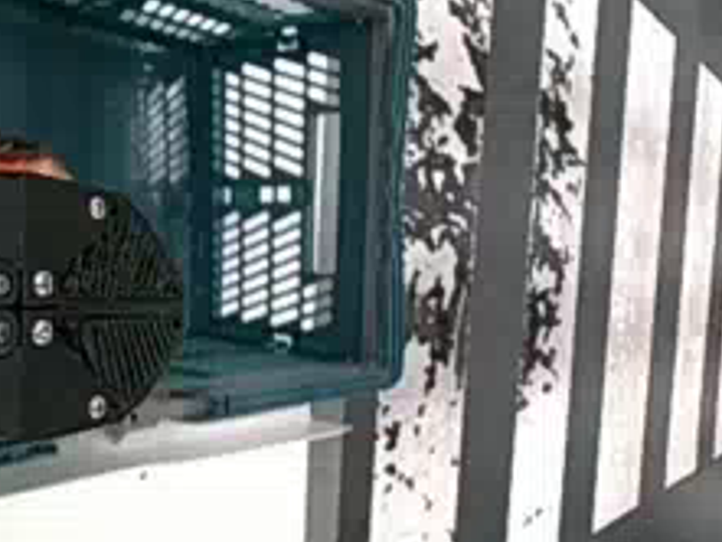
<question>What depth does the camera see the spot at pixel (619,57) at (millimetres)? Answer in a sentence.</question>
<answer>Relative to the camera, the spot at pixel (619,57) sits at a depth of 2808 millimetres.</answer>
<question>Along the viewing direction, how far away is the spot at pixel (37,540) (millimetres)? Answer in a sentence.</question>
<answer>The camera sees the spot at pixel (37,540) at a depth of 397 millimetres.</answer>
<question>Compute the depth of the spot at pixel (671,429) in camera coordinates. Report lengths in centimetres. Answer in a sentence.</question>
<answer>The distance from the camera to the spot at pixel (671,429) is 360 centimetres.</answer>
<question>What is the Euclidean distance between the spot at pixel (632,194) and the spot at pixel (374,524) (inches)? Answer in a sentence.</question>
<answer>The direct distance between the spot at pixel (632,194) and the spot at pixel (374,524) works out to 75 inches.</answer>
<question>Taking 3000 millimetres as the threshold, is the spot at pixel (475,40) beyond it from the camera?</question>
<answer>No.</answer>
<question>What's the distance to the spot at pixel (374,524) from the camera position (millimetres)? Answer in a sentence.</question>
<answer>The camera sees the spot at pixel (374,524) at a depth of 1796 millimetres.</answer>
